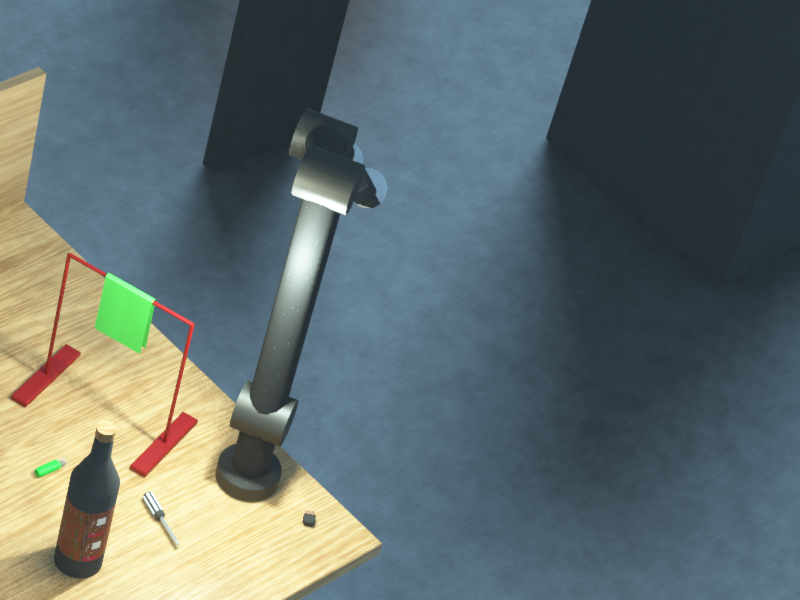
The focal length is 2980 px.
Of the two, the plug at pixel [50, 467] and point [799, 592], the one nearest the camera is the plug at pixel [50, 467].
Of the two, the bottle at pixel [89, 508] and point [319, 473], the one nearest the camera is the bottle at pixel [89, 508].
Of the two, point [732, 70] and the screwdriver at pixel [158, 512], the one nearest the camera is the screwdriver at pixel [158, 512].
Of the two, point [223, 461] and point [273, 288], the one nearest the camera is point [223, 461].
